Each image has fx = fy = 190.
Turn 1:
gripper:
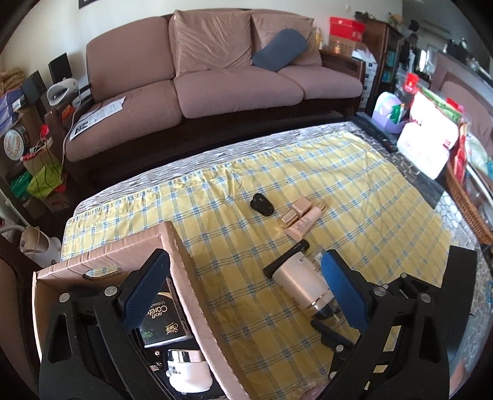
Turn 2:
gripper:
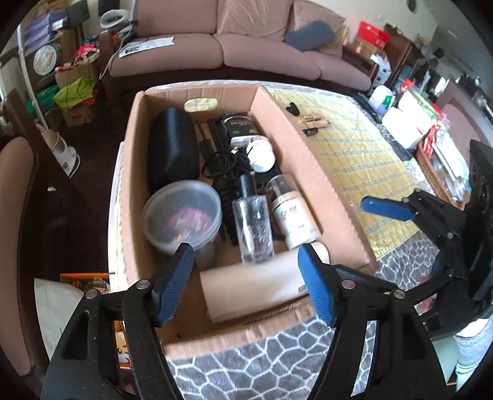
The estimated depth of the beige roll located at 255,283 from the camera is 19.1 centimeters.
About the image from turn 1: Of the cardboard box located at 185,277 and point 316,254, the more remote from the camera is point 316,254.
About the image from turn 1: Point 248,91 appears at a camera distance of 76.5 centimeters.
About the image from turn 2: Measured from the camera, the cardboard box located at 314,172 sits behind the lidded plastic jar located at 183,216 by 5.0 centimeters.
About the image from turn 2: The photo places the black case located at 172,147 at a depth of 22.3 centimeters.
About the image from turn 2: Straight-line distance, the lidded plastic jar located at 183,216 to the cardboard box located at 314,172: 16.4 centimeters.
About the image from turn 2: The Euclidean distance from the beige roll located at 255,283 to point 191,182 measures 12.9 centimeters.
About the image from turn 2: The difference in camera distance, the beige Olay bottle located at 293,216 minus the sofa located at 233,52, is -55.1 centimeters.
